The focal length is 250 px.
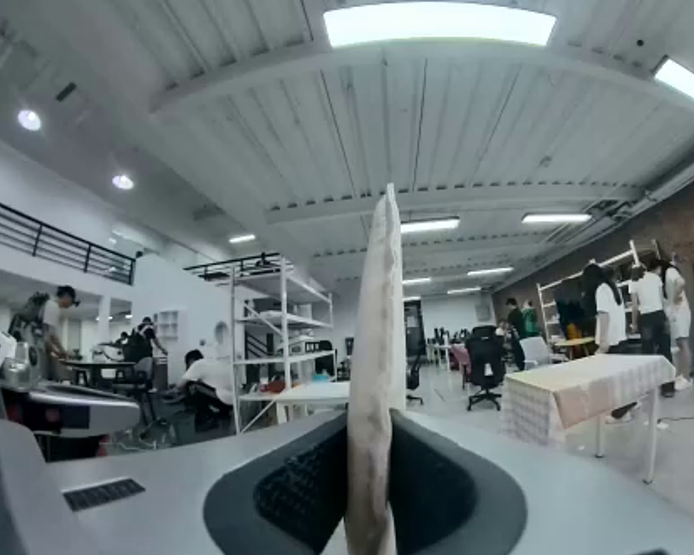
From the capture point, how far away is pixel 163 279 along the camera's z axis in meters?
6.310

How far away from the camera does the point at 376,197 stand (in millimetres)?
3206

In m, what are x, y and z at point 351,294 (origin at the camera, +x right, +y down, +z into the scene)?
(0.105, 0.433, 6.520)

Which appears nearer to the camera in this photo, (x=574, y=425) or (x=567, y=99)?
(x=574, y=425)

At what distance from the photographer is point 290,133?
216.8 centimetres

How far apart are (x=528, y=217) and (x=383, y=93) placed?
9.002ft

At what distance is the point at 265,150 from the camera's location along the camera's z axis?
2.354 m

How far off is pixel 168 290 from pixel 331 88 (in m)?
6.705

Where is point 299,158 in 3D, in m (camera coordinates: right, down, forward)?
(-0.510, -1.232, 2.511)

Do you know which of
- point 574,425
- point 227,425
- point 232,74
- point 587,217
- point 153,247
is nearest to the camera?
point 574,425

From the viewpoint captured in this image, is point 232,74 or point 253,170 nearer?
point 232,74

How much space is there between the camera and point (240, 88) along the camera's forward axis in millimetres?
1452

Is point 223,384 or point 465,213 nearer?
point 223,384

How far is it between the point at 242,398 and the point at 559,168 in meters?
4.569

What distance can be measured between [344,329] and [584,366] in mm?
5448

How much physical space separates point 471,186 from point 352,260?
299.5 cm

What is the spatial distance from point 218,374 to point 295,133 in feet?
8.884

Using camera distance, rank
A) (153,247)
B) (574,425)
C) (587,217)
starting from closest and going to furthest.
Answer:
(574,425) < (587,217) < (153,247)

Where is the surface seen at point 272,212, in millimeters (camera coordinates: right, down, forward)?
(-1024, -890, 3396)

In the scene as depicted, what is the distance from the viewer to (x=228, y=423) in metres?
2.567

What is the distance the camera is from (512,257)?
5307 millimetres

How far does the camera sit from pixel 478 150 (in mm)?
2357

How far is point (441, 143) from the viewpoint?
2308mm
